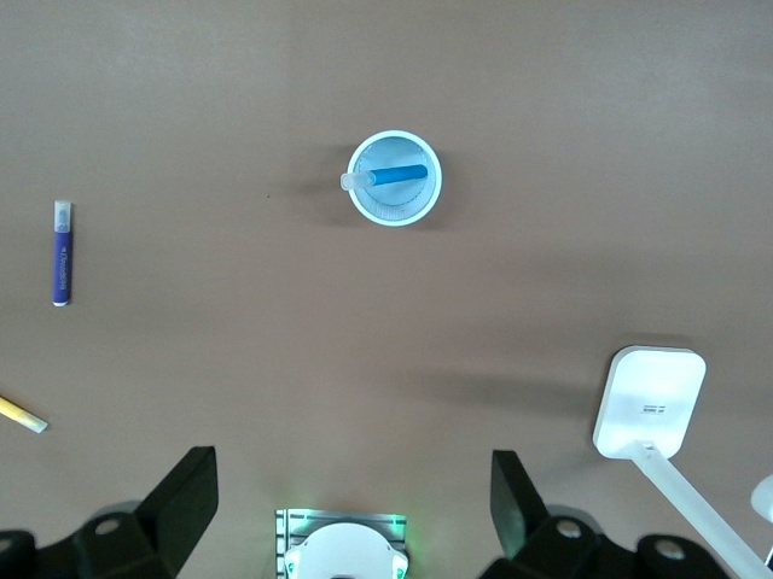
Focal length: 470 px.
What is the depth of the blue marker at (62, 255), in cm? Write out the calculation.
Actual size: about 13.0 cm
Opposite edges: (61, 305), (64, 202)
Size in pixels = sqrt((64 - 61)^2 + (305 - 202)^2) = 103 px
Distance from the camera = focal length * actual size / size in pixels = 470 * 13.0 / 103 = 59.3 cm
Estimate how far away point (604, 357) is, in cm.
61.4
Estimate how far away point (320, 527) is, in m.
0.706
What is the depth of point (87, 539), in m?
0.101
